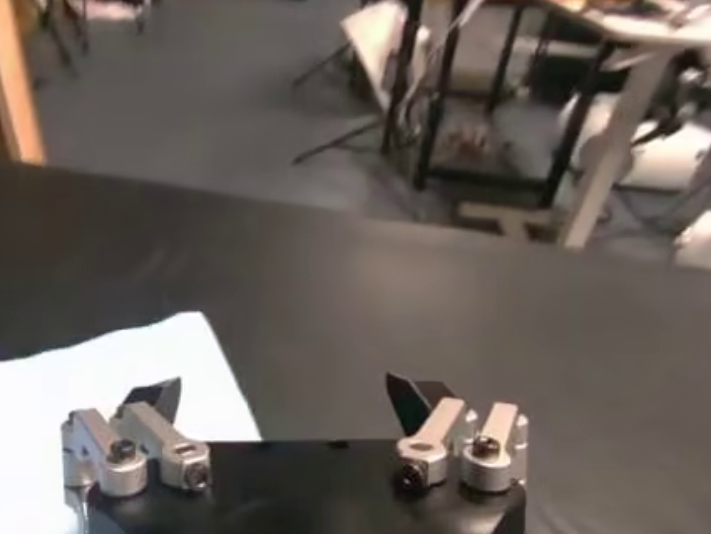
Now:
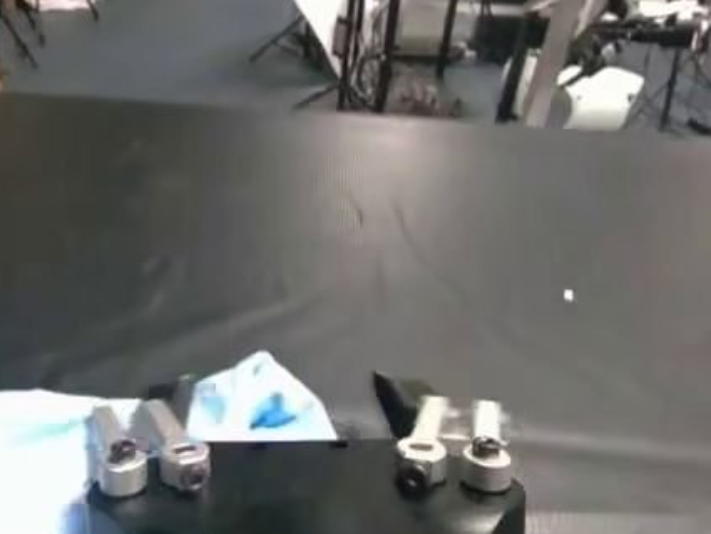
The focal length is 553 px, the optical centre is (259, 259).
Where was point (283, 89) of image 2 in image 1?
[326, 118]
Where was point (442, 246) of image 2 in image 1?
[561, 484]
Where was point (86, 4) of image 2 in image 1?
[132, 14]
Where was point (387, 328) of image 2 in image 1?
out of view
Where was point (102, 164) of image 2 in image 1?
[110, 288]
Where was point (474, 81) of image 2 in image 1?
[526, 121]
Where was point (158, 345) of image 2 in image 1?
out of view
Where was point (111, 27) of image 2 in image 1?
[156, 42]
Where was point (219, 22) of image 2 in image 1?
[266, 42]
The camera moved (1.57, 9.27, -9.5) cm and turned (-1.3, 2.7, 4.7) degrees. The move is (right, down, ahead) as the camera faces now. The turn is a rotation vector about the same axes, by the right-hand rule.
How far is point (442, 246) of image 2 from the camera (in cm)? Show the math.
Same point in image 1: (561, 484)
Lens distortion: small
Corrected for the turn = (561, 484) rotated by (1.3, -2.7, -4.7) degrees = (542, 441)
Shift in y = 441 − 246 = 195 px
Pixels from centre = 441 − 259 = 182 px
Depth = (focal length × move down − pixels from centre × move ahead) / shift = (553 × 9.27 − 182 × (-9.5)) / 195 = (5126.31 − (-1729)) / 195 = 6855.31 / 195 = 35.2 cm
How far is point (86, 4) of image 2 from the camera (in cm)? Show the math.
Same point in image 1: (132, 14)
Lens distortion: small
Corrected for the turn = (132, 14) rotated by (1.3, -2.7, -4.7) degrees = (82, 8)
Shift in x = 82 − 86 = -4 px, too small to triangulate
Depth ≈ 424.1 cm
